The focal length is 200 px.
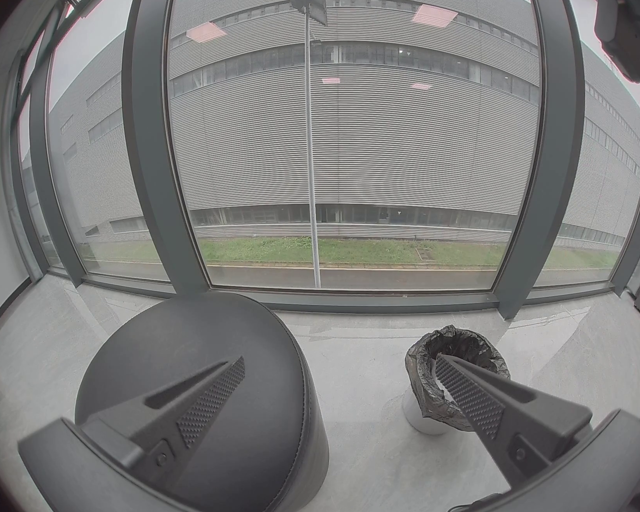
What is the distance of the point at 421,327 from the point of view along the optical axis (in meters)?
0.728

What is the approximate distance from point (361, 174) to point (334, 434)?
2.615 feet

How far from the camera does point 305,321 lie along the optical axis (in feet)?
2.670

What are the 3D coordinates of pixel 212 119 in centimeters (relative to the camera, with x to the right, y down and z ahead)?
(-39.2, -48.4, 59.7)

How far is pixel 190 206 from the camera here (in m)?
0.770

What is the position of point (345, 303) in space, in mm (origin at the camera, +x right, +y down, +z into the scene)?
(105, 198, 823)

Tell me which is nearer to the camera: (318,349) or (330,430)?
(330,430)

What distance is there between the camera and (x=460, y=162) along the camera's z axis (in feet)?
1.880

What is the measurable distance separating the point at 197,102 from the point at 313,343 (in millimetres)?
985

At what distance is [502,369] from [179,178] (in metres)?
1.192

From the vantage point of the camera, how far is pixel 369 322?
2.566ft

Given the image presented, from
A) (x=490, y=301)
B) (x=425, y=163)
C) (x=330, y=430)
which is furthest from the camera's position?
(x=490, y=301)

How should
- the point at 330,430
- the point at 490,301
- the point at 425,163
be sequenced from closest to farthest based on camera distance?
the point at 330,430 < the point at 425,163 < the point at 490,301

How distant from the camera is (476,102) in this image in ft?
1.502

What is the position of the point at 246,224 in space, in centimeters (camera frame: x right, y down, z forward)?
(-29.4, -12.5, 79.1)

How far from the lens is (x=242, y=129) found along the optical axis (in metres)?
0.611

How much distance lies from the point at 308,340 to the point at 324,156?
0.657 m

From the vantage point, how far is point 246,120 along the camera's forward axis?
597 millimetres

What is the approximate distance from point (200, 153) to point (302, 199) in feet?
1.435

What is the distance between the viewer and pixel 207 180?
2.337 feet

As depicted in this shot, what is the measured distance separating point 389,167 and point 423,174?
123 millimetres

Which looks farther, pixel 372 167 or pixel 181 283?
pixel 181 283

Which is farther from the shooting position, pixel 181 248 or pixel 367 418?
pixel 181 248
